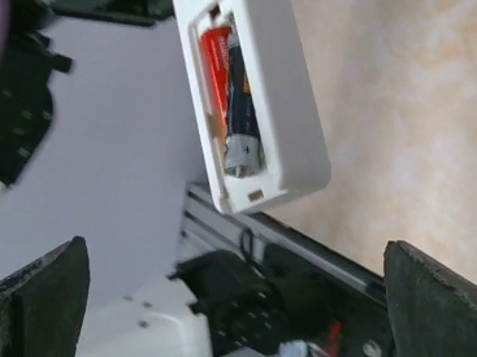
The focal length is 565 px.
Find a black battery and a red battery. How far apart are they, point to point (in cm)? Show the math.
Black battery: pixel (242, 120), depth: about 15.7 cm
Red battery: pixel (216, 74), depth: about 16.9 cm
Offset in the image plane: about 1.7 cm
Depth offset = 16.9 - 15.7 = 1.2 cm
Straight-line distance = sqrt(offset in the image plane^2 + depth offset^2) = sqrt(1.7^2 + 1.2^2) = 2.1 cm
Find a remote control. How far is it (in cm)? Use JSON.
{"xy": [259, 16], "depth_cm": 15.8}
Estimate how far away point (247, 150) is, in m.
0.155
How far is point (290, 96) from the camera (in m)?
0.157
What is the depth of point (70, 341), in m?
0.132
